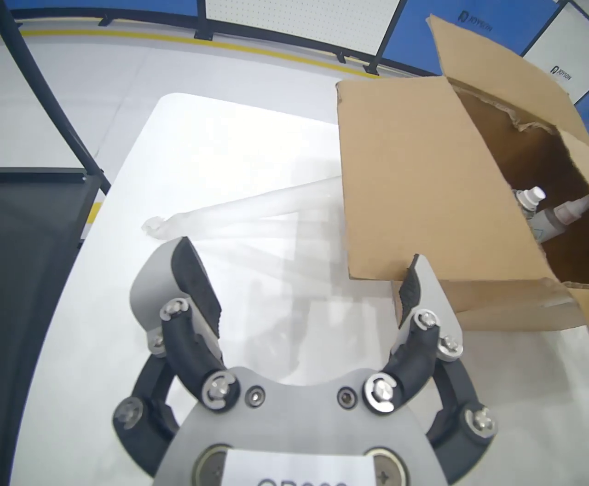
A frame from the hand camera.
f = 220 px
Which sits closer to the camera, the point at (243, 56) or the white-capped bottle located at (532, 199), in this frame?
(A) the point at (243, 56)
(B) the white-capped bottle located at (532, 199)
B
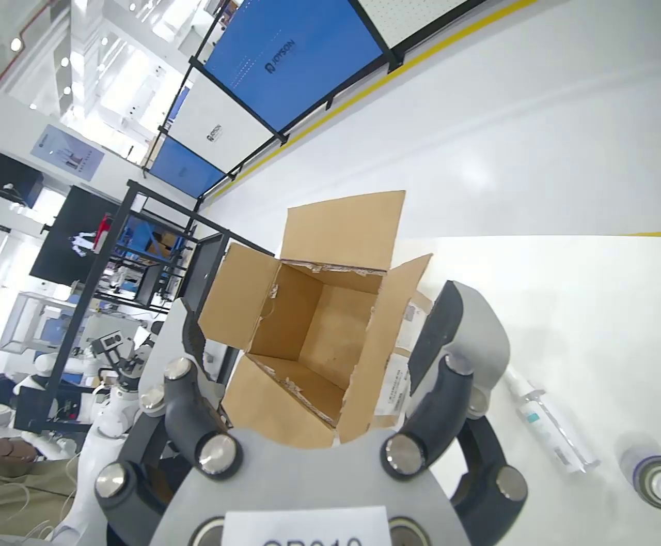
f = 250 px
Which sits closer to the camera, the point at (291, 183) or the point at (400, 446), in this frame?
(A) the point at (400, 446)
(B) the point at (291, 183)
A
